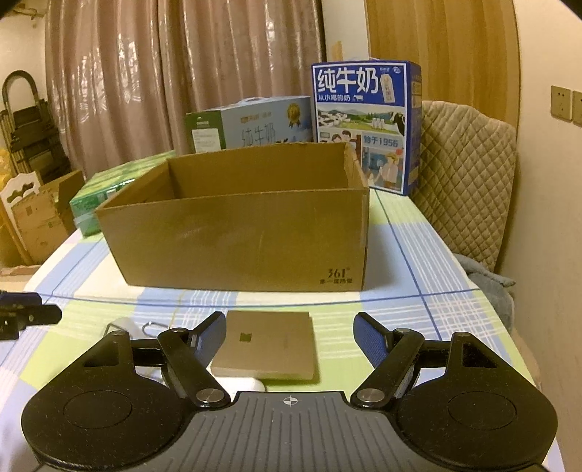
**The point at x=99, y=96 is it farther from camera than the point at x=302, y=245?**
Yes.

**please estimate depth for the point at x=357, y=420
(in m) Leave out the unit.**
0.047

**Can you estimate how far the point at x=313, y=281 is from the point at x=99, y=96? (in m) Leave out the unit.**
1.765

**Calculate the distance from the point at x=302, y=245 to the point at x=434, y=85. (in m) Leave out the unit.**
0.591

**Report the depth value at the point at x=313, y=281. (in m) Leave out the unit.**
0.305

